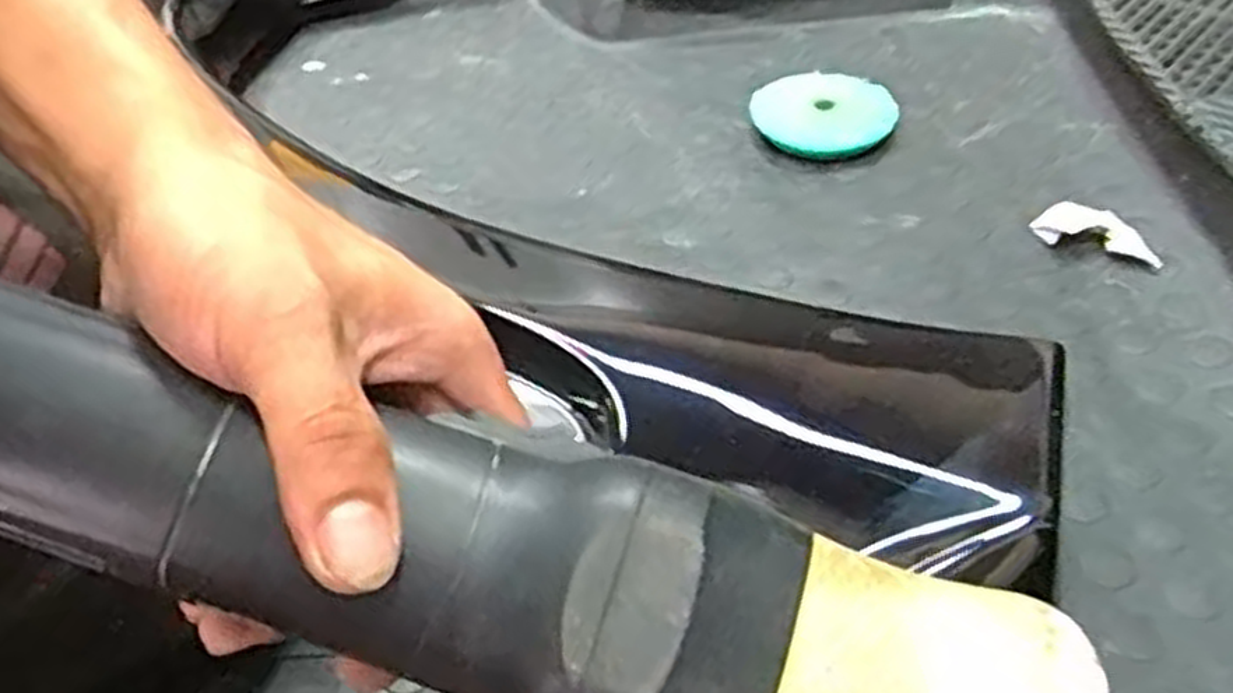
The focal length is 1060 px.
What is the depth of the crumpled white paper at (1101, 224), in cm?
61.6
